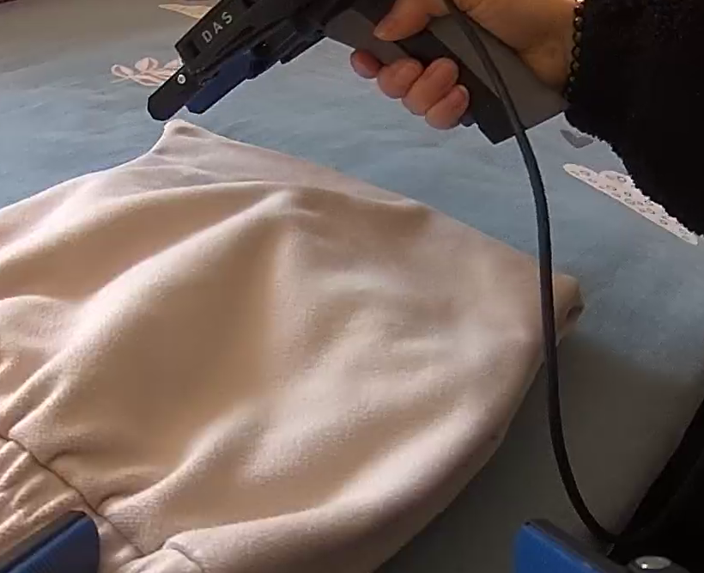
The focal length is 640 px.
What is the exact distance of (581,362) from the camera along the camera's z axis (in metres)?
0.30

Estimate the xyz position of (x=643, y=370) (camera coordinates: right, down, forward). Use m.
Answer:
(0.152, 0.040, 0.307)

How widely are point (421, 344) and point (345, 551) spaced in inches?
3.41

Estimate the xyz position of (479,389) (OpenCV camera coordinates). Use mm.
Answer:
(42, 33, 208)

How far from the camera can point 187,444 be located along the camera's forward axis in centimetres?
16.4

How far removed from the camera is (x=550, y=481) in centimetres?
22.9

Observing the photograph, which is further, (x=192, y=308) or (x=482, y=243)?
(x=482, y=243)

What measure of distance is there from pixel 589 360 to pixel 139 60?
1.674 feet

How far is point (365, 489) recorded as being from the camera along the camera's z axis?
6.40 inches

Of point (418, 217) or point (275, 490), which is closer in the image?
point (275, 490)

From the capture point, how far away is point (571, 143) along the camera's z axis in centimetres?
58.0

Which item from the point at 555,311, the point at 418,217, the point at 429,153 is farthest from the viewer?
the point at 429,153

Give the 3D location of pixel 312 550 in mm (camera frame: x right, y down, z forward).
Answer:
(-9, 62, 143)

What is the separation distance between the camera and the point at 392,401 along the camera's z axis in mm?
191

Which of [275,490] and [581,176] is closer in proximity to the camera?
[275,490]

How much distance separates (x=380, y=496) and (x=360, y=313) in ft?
0.27

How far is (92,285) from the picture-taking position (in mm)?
211

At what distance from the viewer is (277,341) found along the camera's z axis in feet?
0.68

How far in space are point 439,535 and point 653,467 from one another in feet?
0.38

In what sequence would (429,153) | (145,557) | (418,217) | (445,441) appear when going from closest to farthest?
(145,557) < (445,441) < (418,217) < (429,153)

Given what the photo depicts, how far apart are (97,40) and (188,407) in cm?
61.7

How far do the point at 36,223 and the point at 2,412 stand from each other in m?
0.11

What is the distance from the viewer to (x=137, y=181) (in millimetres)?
282
